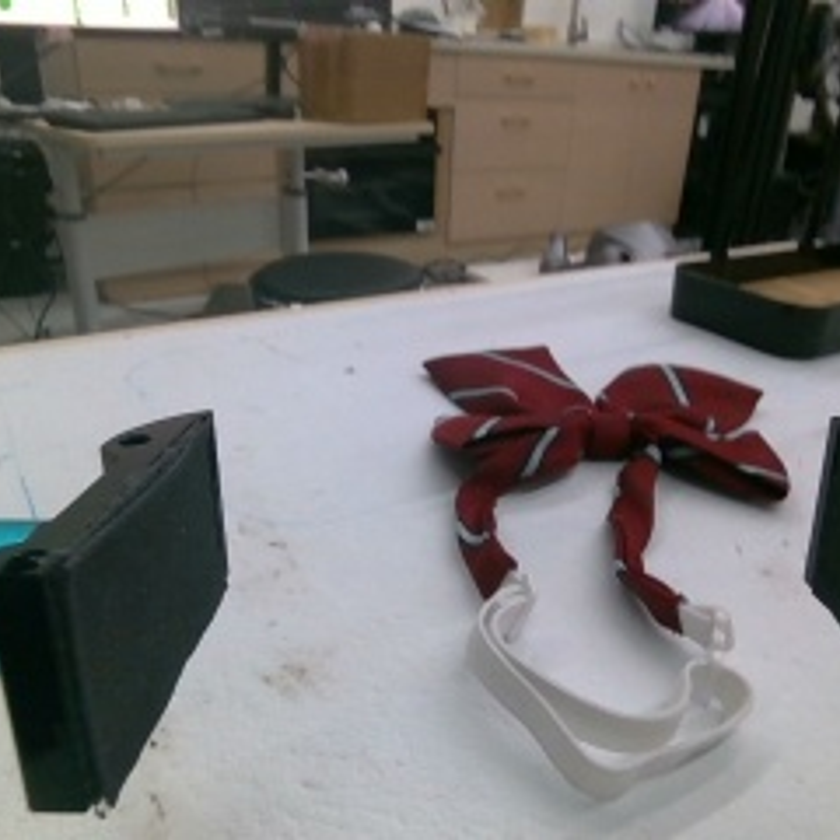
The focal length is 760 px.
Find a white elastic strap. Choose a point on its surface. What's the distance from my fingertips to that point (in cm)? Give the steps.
Where the fingertips would meet: at (506, 470), depth ≈ 11.4 cm
White elastic strap: at (607, 747), depth ≈ 16.5 cm
Forward = object depth − fingertip depth = 16.5 − 11.4 = 5.1 cm
Right of the fingertips ≈ 2.6 cm
Down from the fingertips ≈ 6.4 cm
Total distance = √(forward² + right² + down²) = √(5.1² + 2.6² + 6.4²) = 8.6 cm
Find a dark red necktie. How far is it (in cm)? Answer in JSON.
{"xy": [666, 418], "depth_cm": 29.1}
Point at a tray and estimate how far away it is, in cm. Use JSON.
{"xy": [834, 281], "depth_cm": 52.0}
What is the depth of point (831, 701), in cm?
18.3
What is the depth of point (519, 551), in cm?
23.4
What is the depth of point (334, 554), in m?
0.229
